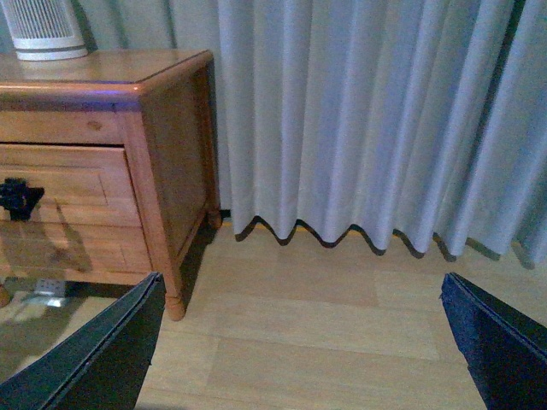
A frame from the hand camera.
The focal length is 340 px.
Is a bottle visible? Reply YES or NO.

NO

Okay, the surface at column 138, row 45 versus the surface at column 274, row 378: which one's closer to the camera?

The surface at column 274, row 378, I think.

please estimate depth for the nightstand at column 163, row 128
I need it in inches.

22.2 in, roughly.

